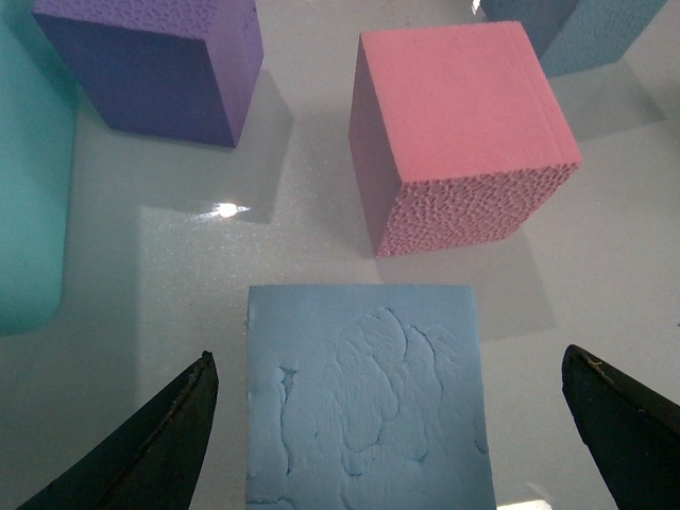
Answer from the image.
From the camera's view, to catch the blue block at (575, 34) before it topples sideways into the purple cube at (166, 68), put the support on its left or right side?

left

If I put my fingers on the right side of the blue block at (575, 34), from the camera's view, are they between the blue block at (575, 34) and the purple cube at (166, 68)?

no

